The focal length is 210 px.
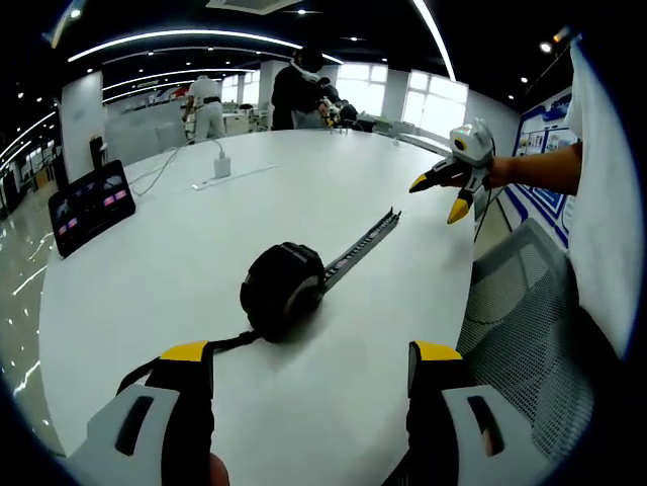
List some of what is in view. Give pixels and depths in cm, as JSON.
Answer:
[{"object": "case", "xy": [281, 290], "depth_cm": 16.4}]

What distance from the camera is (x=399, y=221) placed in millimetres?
432

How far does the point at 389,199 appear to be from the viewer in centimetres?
51.7

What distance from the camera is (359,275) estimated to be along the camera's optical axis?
0.29 metres

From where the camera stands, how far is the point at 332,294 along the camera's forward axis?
258mm

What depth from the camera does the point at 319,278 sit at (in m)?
0.20

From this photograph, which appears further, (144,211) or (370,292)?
(144,211)

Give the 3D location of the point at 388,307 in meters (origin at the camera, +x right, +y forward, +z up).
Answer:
(0.089, 0.250, -0.076)

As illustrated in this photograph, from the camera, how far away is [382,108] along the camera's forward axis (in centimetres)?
457.8

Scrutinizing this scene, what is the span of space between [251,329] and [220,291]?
0.220 feet

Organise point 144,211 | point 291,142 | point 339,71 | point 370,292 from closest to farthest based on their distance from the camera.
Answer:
1. point 370,292
2. point 144,211
3. point 291,142
4. point 339,71

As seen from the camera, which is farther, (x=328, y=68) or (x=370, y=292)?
(x=328, y=68)

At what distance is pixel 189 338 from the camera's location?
0.18 m

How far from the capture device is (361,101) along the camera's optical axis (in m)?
4.79

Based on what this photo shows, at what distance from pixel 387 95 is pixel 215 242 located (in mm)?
5933

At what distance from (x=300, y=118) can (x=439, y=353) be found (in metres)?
1.63

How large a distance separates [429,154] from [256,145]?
130.7 centimetres

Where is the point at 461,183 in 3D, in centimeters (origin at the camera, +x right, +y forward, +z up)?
(28.4, 33.9, 12.4)
